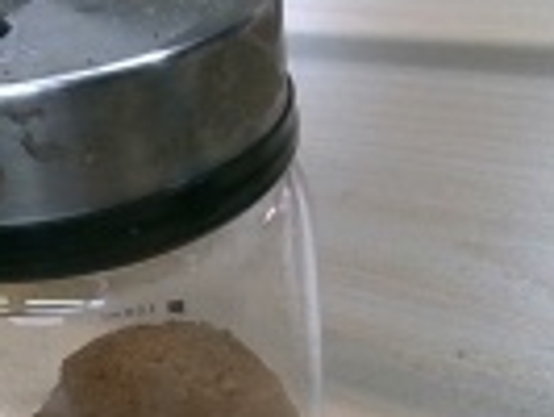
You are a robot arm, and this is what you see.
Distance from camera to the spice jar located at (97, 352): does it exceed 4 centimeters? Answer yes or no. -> Yes
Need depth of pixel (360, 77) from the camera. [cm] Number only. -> 37.0
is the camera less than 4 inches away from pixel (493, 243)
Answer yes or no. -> No
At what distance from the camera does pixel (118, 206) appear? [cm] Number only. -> 8.6
